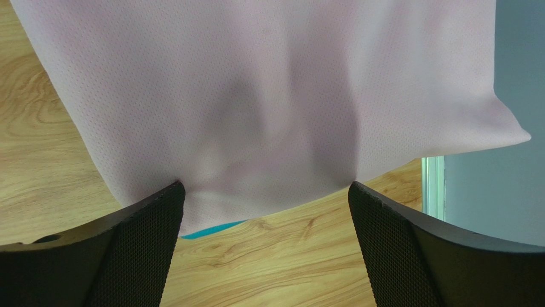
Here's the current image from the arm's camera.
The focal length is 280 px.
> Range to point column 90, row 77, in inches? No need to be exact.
5 in
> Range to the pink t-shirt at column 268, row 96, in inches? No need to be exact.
6 in
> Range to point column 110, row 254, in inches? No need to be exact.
3 in
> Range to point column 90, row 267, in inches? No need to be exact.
3 in
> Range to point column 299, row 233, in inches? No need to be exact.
8 in
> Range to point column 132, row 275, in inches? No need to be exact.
4 in
